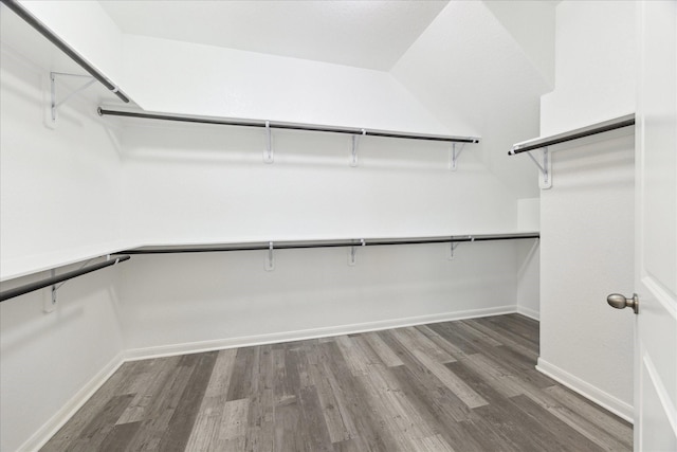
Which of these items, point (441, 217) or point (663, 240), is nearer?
point (663, 240)

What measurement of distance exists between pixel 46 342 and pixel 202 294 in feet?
2.89

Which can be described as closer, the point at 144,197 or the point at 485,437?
the point at 485,437

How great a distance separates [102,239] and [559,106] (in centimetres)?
281

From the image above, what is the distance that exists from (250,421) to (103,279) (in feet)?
4.10

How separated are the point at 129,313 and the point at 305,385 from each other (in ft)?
4.36

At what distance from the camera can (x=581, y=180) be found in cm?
160

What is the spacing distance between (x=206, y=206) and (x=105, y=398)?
1.23 meters

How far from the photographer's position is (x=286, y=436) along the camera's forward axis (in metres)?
1.31

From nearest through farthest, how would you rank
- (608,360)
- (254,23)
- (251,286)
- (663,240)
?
(663,240) → (608,360) → (254,23) → (251,286)

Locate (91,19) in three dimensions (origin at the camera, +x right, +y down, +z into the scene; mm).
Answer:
(-1324, -1105, 1550)

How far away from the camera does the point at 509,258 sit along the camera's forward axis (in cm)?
284

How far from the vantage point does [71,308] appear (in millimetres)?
1482

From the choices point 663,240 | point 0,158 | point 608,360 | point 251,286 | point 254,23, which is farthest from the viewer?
point 251,286

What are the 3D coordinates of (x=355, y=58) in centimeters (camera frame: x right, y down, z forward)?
(13, -129, 223)

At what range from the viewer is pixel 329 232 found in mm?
2326

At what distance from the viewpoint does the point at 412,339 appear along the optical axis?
229cm

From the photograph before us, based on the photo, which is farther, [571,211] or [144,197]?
[144,197]

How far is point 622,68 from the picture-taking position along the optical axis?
1381 mm

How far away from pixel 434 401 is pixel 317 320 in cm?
108

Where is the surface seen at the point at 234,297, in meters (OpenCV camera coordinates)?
(-0.79, 0.54, 2.19)

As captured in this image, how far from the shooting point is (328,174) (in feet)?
7.63

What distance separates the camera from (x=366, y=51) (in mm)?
2131
